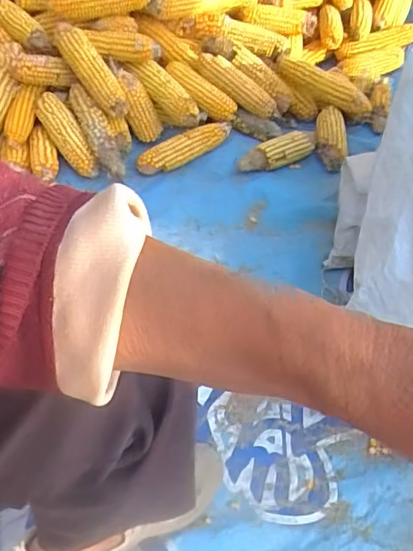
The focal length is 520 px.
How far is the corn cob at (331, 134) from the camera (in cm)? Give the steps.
Opposite edges: (329, 105), (333, 171)
Actual size ≈ 11.5 cm
Size in the image = √((333 − 329)² + (171 − 105)²) = 66 px
Distance from the camera = focal length × actual size / size in the image = 520 × 11.5 / 66 = 90.6 cm
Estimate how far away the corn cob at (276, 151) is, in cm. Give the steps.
Opposite edges: (237, 168), (315, 139)
Actual size ≈ 14.1 cm
Size in the image = √((315 − 237)² + (168 − 139)²) = 83 px
Distance from the camera = focal length × actual size / size in the image = 520 × 14.1 / 83 = 88.3 cm
